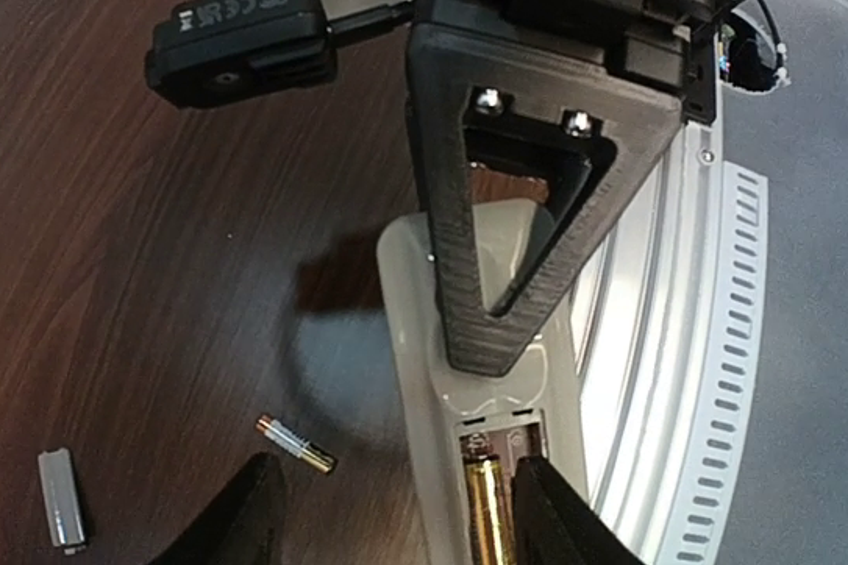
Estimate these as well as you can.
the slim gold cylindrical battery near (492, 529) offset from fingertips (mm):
right: 26, down: 46, forward: 15
